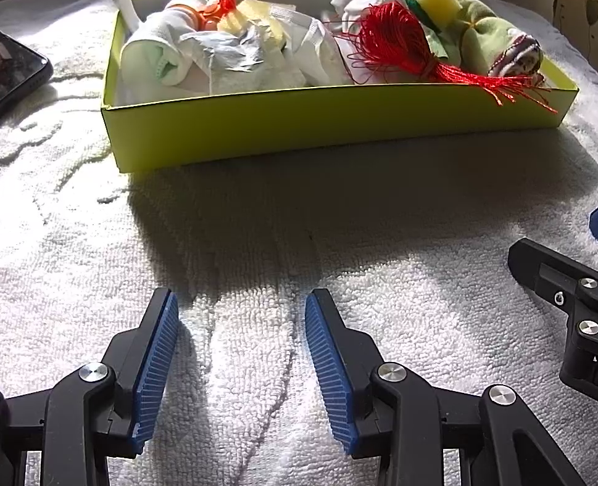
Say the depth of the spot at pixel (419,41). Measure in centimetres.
Roughly 17.6 centimetres from the viewpoint.
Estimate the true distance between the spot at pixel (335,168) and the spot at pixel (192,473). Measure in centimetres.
Somewhere around 13.2 centimetres.
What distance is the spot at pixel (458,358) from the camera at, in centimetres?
About 12.5 centimetres from the camera.
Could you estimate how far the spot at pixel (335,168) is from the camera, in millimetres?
It's about 167 millimetres away.
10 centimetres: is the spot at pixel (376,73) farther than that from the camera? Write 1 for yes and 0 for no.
1
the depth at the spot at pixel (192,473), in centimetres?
Maybe 9.4 centimetres.
